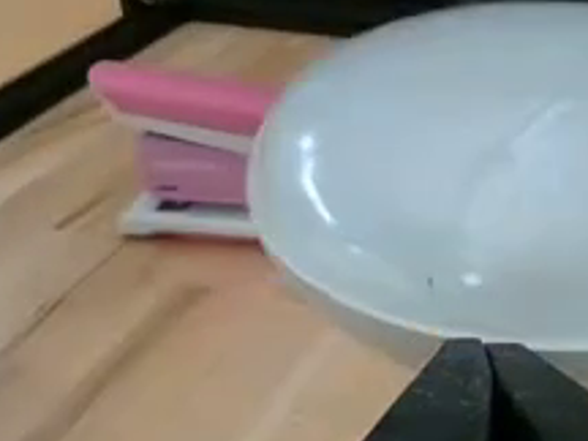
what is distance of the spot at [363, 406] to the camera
32.2 cm
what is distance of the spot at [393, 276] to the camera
12.7 cm
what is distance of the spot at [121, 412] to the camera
33.6 cm
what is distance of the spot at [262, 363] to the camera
35.0 cm
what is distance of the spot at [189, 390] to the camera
34.1 cm
